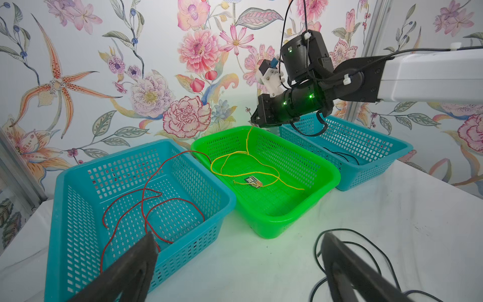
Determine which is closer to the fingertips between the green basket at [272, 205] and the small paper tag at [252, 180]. The green basket
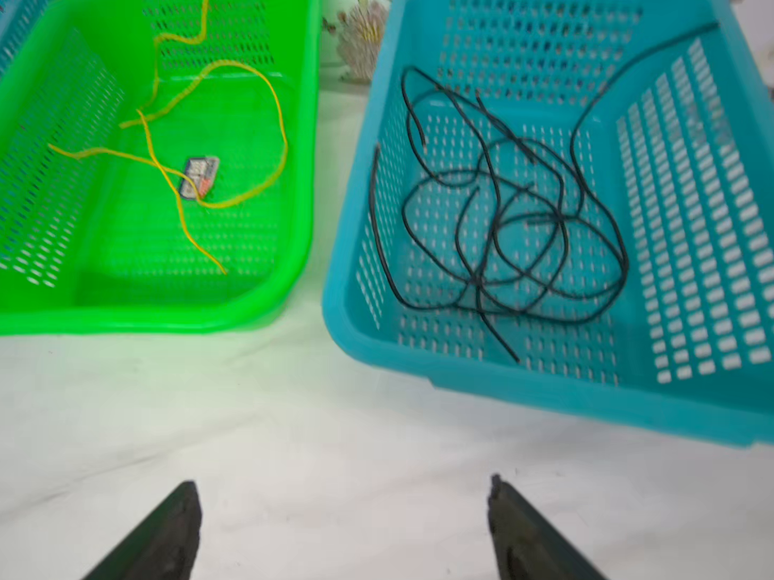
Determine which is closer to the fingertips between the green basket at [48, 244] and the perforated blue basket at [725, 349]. The perforated blue basket
